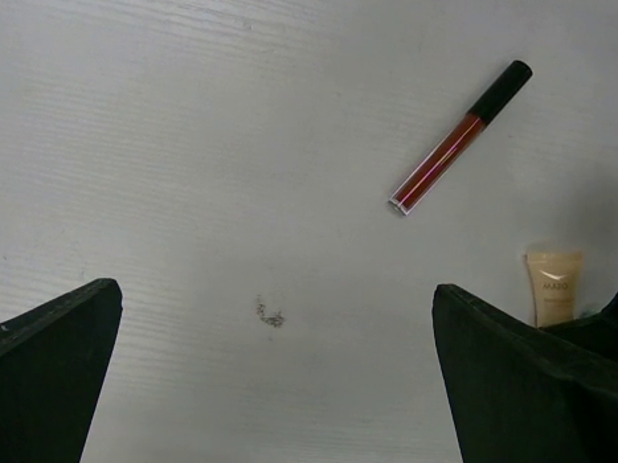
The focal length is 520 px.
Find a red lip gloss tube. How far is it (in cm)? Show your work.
Pixel: (516, 76)
Opposite edges: (396, 208), (525, 65)
Span in the image = √((525 − 396)² + (208 − 65)²) = 193 px
Real span ≈ 10.3 cm
Distance = focal length × real span ÷ span in the image = 520 × 10.3 ÷ 193 = 27.8 cm
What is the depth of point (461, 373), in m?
0.12
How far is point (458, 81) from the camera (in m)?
0.28
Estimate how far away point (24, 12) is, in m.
0.25
